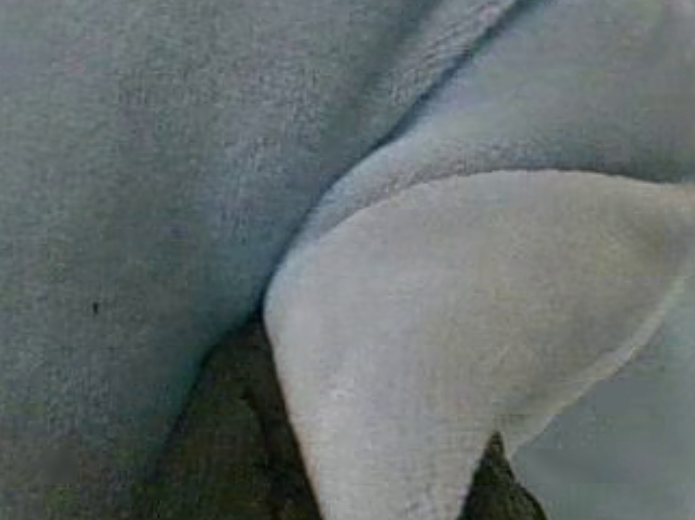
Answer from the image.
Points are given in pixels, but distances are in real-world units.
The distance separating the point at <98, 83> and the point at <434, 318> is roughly 1.4 in.
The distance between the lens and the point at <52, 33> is 3.0 in.
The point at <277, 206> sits 3.3 in from the camera.
